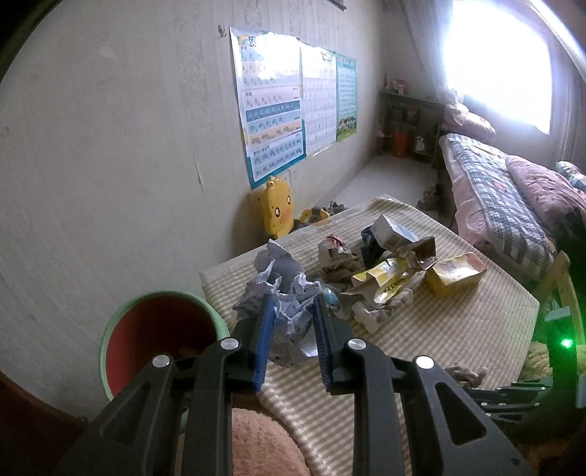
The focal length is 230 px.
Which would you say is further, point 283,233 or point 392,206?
point 283,233

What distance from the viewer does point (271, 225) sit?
81.2 centimetres

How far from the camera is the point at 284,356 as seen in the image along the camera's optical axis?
0.12 metres

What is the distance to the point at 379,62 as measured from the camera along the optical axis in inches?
61.52

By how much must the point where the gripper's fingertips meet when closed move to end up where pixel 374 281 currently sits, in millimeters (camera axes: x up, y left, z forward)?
(-14, -112, 163)

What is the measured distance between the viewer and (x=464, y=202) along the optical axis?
1.999 feet

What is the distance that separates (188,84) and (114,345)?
605 millimetres

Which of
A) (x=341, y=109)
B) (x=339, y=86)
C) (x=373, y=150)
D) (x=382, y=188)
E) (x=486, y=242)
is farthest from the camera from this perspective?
(x=373, y=150)

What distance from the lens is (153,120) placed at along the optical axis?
15.26 inches

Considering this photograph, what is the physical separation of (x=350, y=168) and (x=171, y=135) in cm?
143.6

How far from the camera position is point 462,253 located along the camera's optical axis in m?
0.41

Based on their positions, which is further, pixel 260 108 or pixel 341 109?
pixel 341 109

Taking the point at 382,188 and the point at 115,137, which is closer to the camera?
the point at 115,137

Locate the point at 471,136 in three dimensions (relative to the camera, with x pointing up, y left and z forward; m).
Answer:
(1.030, -1.657, 1.408)

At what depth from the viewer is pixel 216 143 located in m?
0.58

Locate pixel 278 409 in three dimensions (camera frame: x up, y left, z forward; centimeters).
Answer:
(-18.3, 1.6, 20.5)

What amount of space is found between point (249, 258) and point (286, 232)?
19.91 inches

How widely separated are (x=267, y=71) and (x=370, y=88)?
1422mm

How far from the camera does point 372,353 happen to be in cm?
7.1

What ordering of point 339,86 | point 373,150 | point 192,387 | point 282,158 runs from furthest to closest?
point 373,150 → point 339,86 → point 282,158 → point 192,387

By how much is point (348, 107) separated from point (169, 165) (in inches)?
50.49

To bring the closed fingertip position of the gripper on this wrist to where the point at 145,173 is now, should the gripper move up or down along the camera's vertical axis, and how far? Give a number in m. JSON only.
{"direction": "up", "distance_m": 0.208}

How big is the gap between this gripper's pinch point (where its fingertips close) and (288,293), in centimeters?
0.8

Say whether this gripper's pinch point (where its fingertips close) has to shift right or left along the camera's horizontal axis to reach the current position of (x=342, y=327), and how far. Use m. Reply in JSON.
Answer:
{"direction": "right", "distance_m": 0.022}

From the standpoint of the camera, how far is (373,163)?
2.00m

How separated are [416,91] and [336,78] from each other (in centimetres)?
160.5

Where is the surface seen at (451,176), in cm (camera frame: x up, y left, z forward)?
(36.0, -81.4, 91.1)
